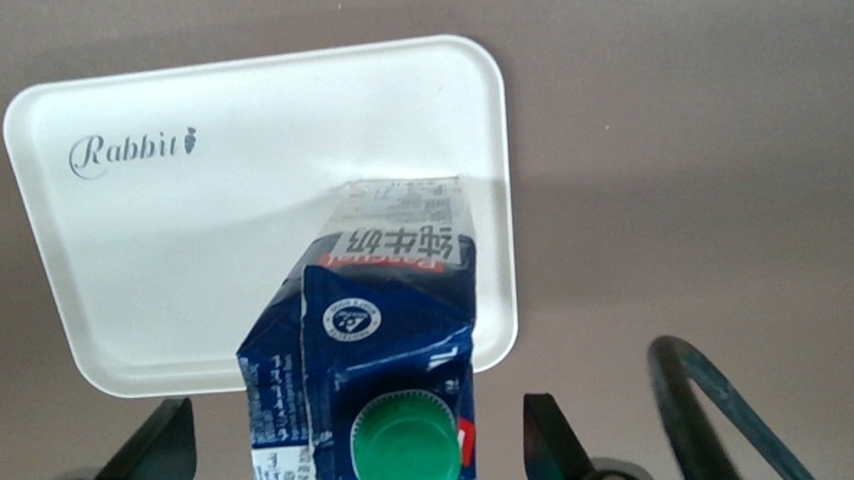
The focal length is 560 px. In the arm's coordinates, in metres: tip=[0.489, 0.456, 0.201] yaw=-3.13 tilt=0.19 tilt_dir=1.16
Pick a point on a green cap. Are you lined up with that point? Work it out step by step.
Green cap: at (407, 447)
Where the gripper would land: (359, 404)
Error right in the image ≈ 0.015 m
Error up in the image ≈ -0.004 m
Image right, in the arm's axes = (cos(yaw), sin(yaw)) = (cos(-3.13), sin(-3.13)) = (-1.000, -0.012)
Image up, in the arm's axes = (-sin(yaw), cos(yaw)) = (0.012, -1.000)
Move = error right × image right + error up × image up = 0.015 × (-1.000, -0.012) + (-0.004) × (0.012, -1.000) = (-0.015, 0.004) m
Target = tip + move = (0.489, 0.456) + (-0.015, 0.004) = (0.474, 0.460) m
Length of the move = √((-0.015)² + 0.004²) = 0.016 m
Lined up (within 0.02 m)? 0.016 < 0.02, so yes
